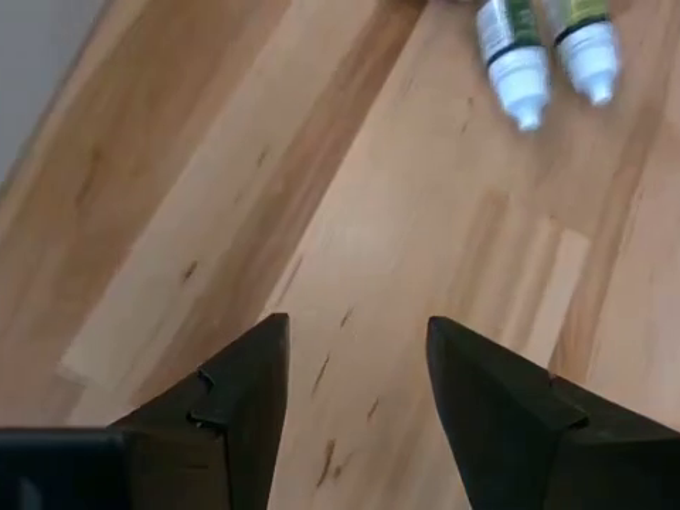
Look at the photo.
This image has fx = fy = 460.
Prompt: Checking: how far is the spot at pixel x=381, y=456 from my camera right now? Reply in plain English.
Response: The z-distance from the camera to the spot at pixel x=381, y=456 is 13.5 centimetres.

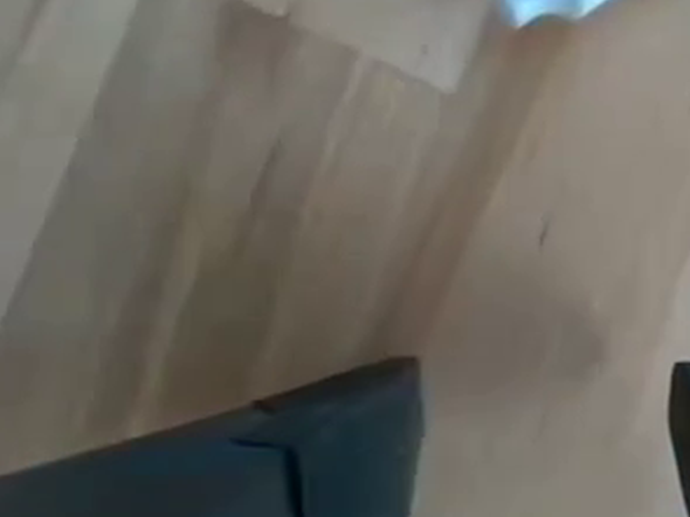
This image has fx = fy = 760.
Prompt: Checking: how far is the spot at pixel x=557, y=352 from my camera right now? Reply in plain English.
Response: The z-distance from the camera to the spot at pixel x=557, y=352 is 11.1 centimetres.

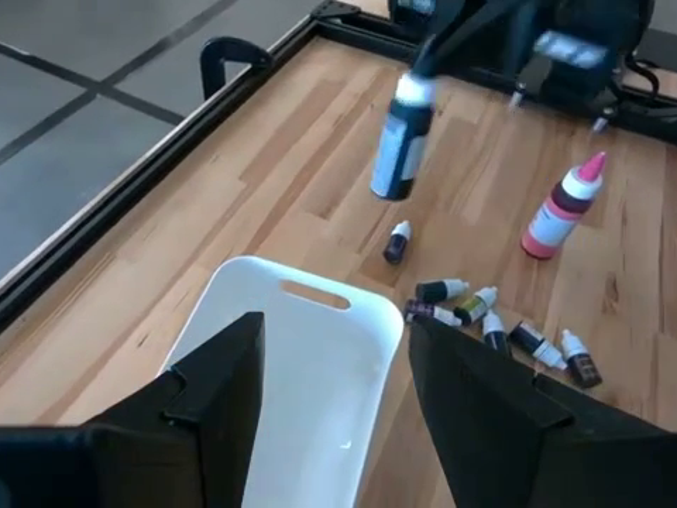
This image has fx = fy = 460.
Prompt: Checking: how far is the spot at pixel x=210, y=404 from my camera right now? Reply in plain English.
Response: The z-distance from the camera to the spot at pixel x=210, y=404 is 6.1 centimetres.

